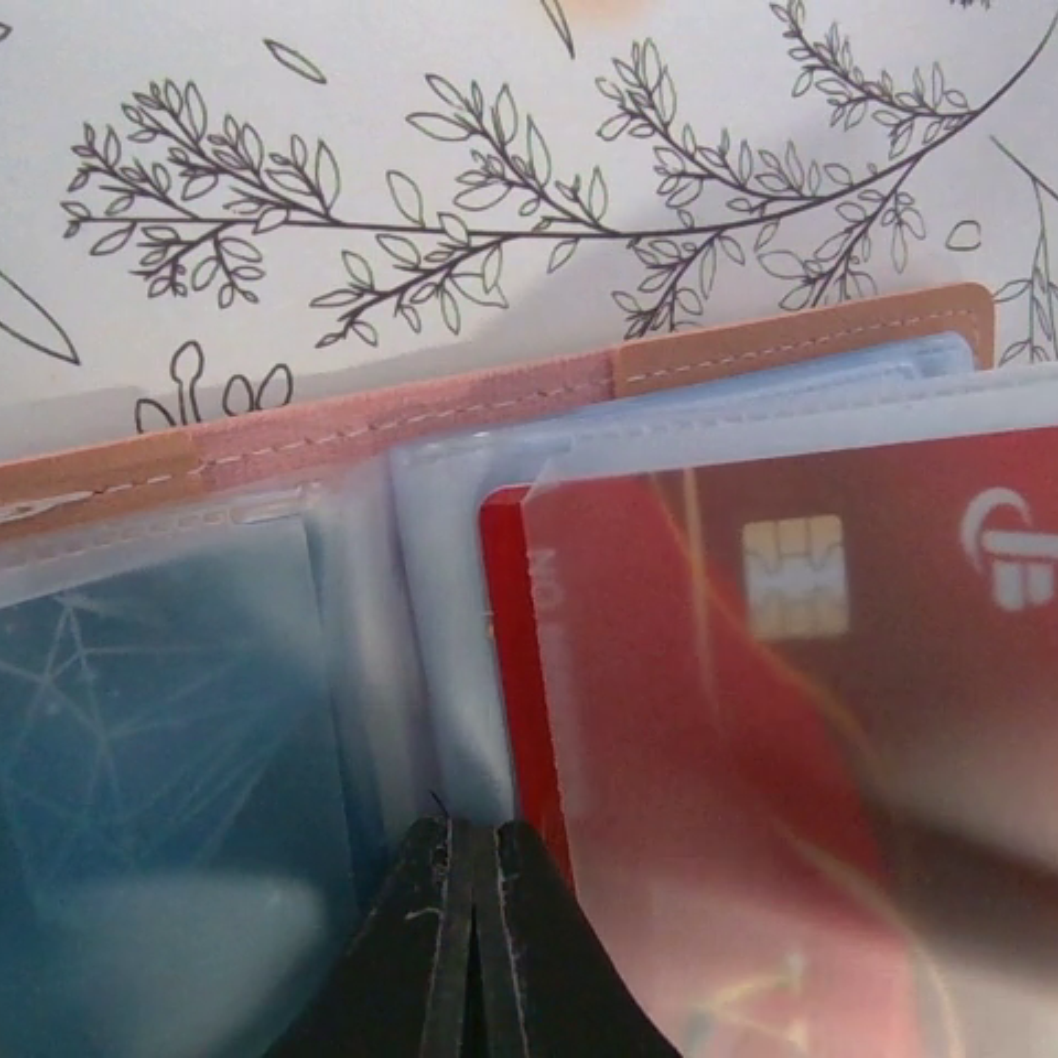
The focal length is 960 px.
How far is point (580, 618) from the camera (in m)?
0.09
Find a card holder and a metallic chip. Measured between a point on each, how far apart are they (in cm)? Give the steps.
Card holder: at (184, 452), depth ≈ 8.2 cm
Metallic chip: at (790, 574), depth ≈ 8.7 cm
Gap in the image plane ≈ 5.5 cm
Depth gap = 8.7 - 8.2 = 0.5 cm
Distance = sqrt(gap in the image plane^2 + depth gap^2) = sqrt(5.5^2 + 0.5^2) = 5.5 cm
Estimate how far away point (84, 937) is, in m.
0.07
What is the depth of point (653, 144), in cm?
10.1
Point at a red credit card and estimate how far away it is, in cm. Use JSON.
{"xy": [887, 730], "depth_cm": 8.7}
